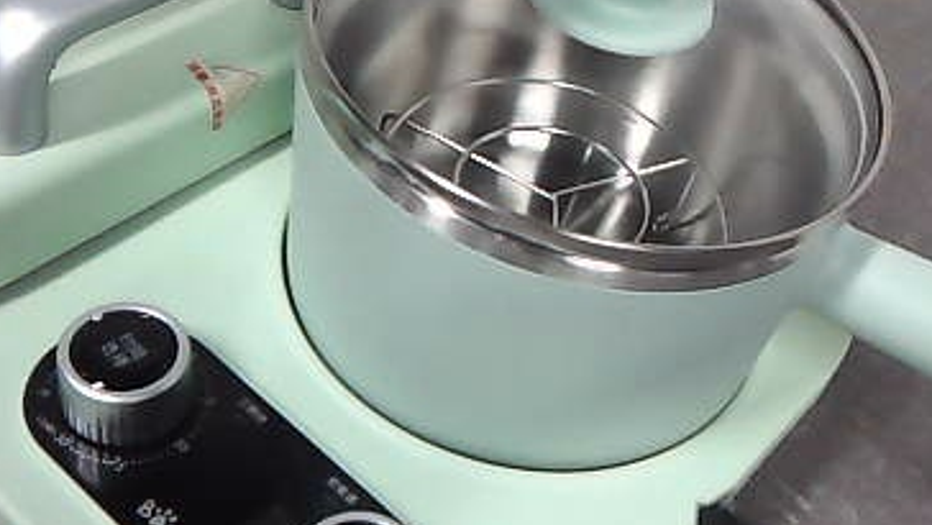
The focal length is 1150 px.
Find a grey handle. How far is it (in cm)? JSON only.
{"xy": [65, 3], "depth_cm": 30.3}
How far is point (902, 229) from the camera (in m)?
0.504
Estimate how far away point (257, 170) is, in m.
0.375
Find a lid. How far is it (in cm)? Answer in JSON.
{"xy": [600, 88], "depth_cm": 37.1}
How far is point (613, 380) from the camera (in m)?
0.293
